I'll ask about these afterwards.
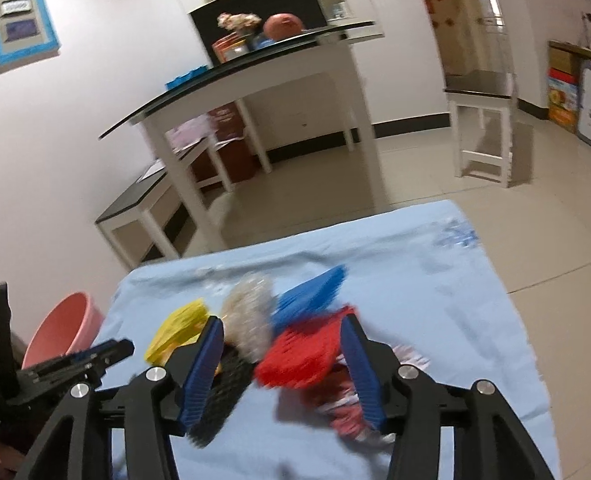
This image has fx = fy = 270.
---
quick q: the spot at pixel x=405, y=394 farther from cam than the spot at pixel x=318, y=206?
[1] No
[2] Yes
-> [1]
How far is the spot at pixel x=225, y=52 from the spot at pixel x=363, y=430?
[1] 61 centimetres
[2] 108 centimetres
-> [2]
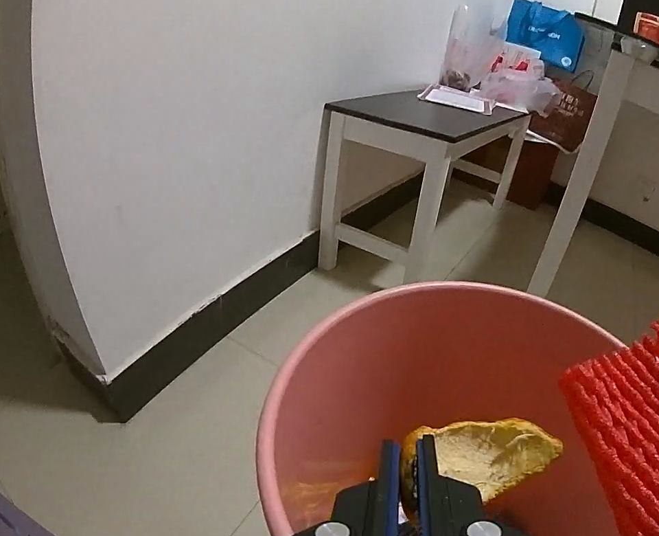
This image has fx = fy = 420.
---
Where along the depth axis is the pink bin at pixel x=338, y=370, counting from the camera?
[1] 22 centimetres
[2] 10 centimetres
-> [1]
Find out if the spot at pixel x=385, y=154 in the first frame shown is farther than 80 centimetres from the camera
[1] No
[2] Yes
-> [2]
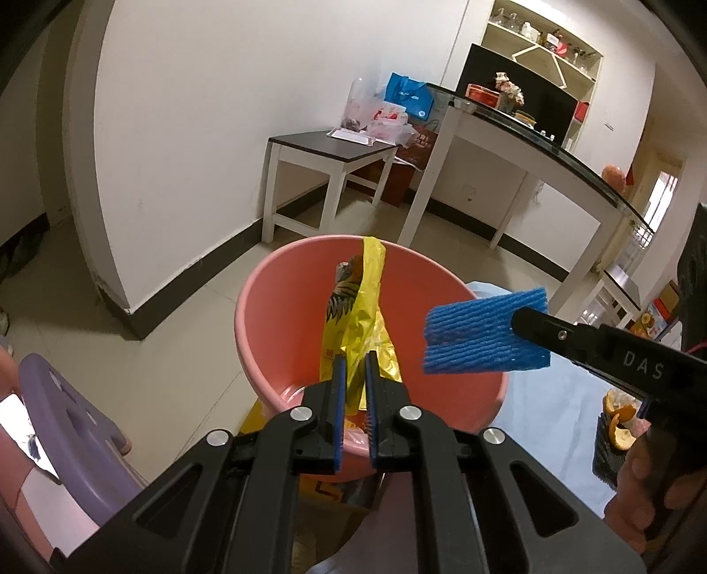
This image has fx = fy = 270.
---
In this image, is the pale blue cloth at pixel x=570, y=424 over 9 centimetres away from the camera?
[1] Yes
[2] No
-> [1]
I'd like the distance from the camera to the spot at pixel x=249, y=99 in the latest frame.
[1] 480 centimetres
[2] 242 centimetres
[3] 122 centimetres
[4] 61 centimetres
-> [4]
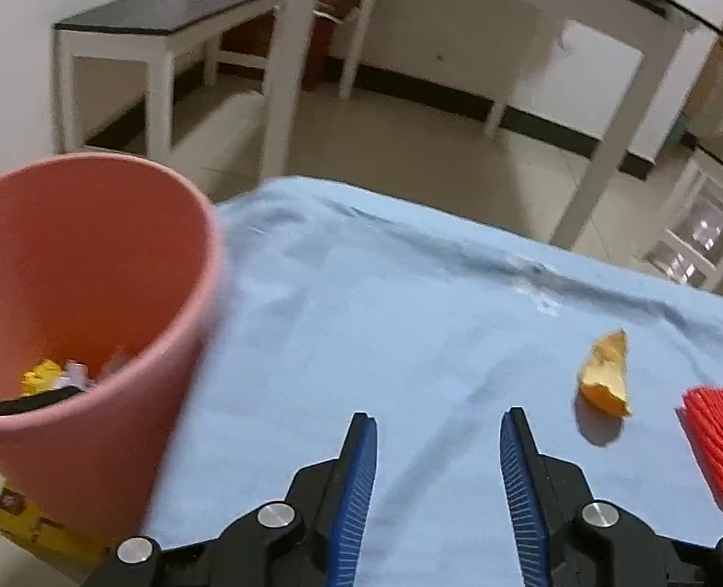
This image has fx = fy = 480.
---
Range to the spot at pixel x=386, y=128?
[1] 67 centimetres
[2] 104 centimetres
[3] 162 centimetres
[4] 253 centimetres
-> [3]
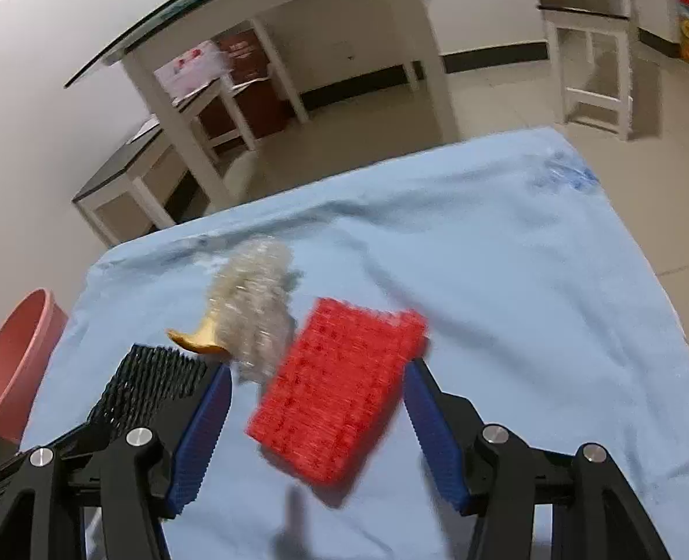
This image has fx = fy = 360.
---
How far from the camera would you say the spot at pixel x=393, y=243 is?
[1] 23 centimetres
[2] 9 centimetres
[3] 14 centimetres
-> [1]
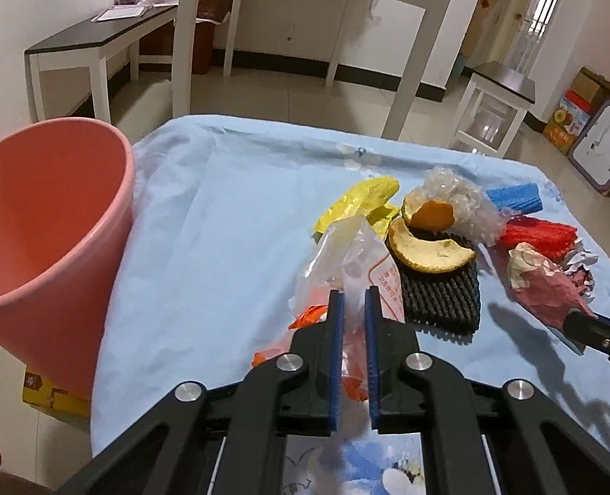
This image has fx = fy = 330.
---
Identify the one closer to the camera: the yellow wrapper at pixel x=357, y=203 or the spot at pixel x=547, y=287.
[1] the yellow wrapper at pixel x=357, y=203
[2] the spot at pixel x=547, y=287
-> [2]
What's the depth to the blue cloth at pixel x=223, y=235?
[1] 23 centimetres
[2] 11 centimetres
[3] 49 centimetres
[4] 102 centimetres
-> [1]
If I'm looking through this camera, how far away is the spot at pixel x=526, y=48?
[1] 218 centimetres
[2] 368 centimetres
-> [1]
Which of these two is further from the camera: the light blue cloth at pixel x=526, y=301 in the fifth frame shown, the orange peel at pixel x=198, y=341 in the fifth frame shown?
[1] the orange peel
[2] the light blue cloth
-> [1]
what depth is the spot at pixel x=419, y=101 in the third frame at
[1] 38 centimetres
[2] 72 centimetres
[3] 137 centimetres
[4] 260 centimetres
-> [3]
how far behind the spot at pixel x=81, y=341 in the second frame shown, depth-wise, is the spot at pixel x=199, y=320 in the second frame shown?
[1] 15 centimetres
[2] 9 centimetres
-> [1]
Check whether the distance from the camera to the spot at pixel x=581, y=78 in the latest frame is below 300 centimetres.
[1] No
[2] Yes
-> [2]
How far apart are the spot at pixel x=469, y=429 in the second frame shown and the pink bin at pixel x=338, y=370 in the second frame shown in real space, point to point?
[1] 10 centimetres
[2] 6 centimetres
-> [1]
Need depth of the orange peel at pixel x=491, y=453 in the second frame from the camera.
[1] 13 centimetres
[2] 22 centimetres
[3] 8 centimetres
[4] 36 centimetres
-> [1]
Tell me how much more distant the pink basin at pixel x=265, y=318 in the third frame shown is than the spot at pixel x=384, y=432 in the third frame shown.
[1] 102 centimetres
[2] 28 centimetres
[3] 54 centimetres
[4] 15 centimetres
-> [4]
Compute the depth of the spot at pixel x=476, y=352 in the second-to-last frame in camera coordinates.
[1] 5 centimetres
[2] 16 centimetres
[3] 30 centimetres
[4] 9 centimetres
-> [2]
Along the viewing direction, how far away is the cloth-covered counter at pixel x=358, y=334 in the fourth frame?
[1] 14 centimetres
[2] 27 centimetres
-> [2]
